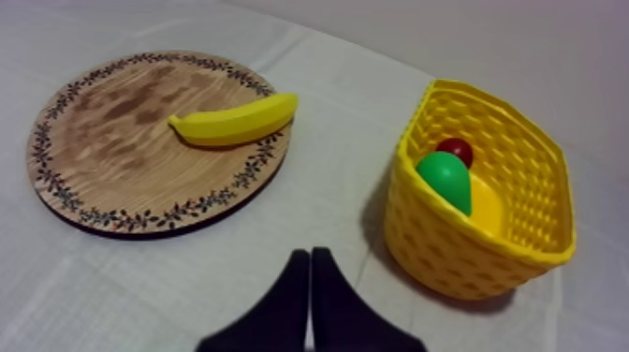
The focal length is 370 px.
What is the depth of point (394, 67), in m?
0.584
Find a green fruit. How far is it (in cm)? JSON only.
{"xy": [446, 180], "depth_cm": 33.8}
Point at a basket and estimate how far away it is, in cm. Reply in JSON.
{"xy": [524, 234], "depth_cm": 33.5}
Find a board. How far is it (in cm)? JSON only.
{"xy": [112, 159], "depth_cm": 31.9}
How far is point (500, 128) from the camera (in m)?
0.390
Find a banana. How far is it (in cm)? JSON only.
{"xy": [239, 121], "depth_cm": 34.3}
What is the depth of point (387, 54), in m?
0.607
